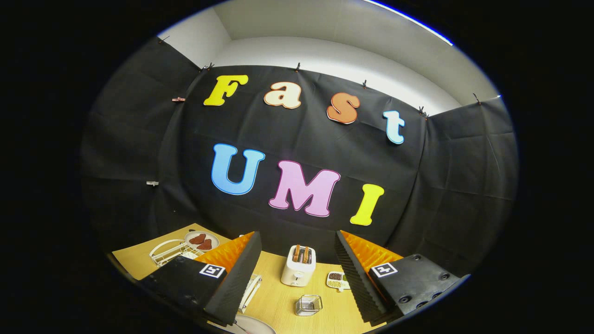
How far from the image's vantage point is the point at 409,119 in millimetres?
880

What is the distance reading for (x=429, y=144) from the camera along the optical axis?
83.5 cm

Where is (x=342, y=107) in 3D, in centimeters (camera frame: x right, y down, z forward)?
(26.5, -48.1, 86.4)

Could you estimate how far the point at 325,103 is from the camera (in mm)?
854

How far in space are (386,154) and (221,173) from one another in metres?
1.036

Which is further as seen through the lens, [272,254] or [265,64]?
[265,64]

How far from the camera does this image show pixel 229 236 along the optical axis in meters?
0.809

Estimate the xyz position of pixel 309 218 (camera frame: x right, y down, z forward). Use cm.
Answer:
(4.9, 29.8, 83.8)

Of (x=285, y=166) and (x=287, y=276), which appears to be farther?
(x=285, y=166)

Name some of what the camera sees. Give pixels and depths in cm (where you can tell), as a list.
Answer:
- small wire basket (308, 305)
- pale plate (254, 325)
- white toaster (298, 265): 49.7 cm
- white wire dish rack (168, 251)
- wooden table (278, 302)

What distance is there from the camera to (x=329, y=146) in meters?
0.852

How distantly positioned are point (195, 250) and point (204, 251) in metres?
0.055

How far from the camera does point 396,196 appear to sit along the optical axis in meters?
0.874

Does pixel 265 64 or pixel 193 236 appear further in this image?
pixel 265 64

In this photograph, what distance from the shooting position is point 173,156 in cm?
79.0

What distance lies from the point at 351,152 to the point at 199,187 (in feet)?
3.172

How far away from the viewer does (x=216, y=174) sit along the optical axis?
804mm

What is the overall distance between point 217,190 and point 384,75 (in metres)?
1.667
